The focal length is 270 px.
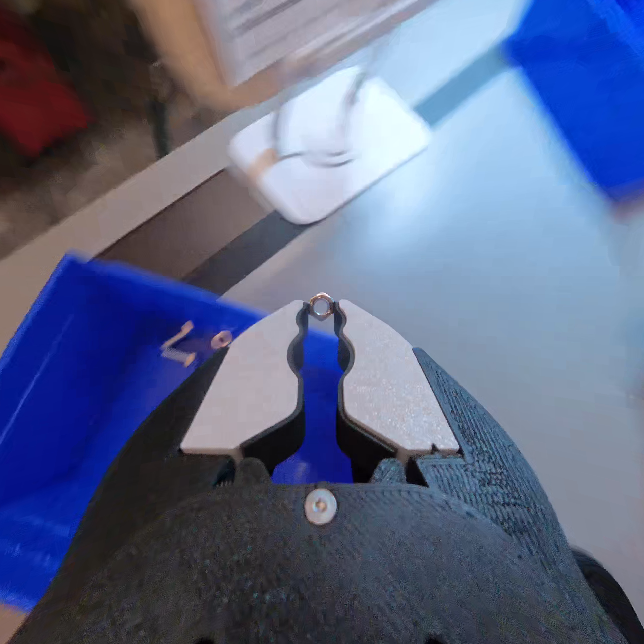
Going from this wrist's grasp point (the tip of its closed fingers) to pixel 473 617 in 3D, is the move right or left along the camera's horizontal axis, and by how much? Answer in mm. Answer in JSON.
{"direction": "right", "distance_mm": 22}

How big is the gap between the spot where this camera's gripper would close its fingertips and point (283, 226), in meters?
0.225

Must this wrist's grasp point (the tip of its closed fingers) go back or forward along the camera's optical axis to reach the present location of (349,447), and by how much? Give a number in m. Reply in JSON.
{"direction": "back", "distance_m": 0.070}

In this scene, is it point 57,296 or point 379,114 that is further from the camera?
point 379,114

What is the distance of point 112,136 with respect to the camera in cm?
120.6

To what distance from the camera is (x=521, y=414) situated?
295mm

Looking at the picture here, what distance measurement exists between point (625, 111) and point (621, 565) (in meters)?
0.479

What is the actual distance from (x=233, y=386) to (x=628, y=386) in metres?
0.438

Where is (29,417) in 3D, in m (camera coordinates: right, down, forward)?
(-0.235, 0.077, 0.217)

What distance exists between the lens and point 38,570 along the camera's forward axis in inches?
7.18

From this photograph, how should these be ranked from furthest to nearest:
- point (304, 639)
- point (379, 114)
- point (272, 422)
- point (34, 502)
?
point (379, 114) > point (34, 502) > point (272, 422) > point (304, 639)

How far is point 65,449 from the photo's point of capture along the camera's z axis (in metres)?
0.255

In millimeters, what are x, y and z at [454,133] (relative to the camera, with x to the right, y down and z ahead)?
(184, -261, 374)

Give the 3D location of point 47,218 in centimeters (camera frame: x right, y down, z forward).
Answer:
(-112.6, -42.6, 110.8)

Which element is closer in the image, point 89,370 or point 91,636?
point 91,636

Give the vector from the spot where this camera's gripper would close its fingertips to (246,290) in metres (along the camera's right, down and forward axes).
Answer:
(-0.089, -0.028, 0.172)

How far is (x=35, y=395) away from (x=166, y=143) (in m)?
1.387

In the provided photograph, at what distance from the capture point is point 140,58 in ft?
4.269

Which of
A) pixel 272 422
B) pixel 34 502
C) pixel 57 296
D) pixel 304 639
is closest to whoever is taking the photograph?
pixel 304 639

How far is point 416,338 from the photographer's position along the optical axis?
31.0 cm

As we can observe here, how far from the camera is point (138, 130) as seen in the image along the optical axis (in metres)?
1.217

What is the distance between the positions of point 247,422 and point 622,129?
505 millimetres

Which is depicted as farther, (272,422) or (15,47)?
(15,47)

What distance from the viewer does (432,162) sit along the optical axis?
1.189 feet

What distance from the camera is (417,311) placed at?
31.7cm

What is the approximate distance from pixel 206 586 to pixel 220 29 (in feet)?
0.774

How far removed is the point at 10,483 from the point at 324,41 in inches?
16.09
